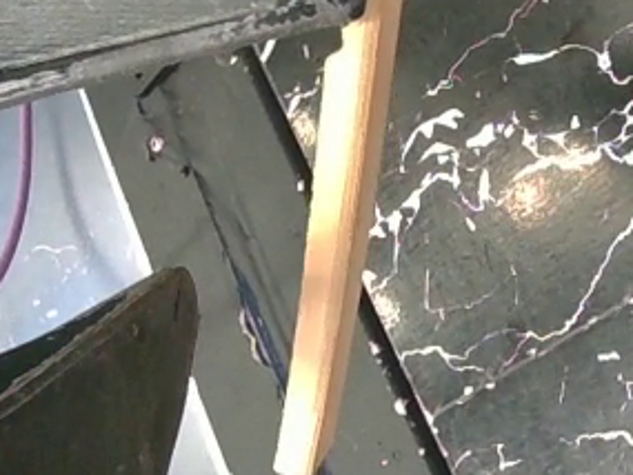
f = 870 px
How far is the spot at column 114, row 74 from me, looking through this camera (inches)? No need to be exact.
5 in

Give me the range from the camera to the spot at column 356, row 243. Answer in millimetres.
148 mm

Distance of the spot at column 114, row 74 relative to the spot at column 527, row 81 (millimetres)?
228 mm

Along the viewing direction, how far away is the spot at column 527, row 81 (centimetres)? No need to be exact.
33 cm

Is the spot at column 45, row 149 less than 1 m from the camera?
Yes

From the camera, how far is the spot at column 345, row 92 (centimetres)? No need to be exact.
13 cm

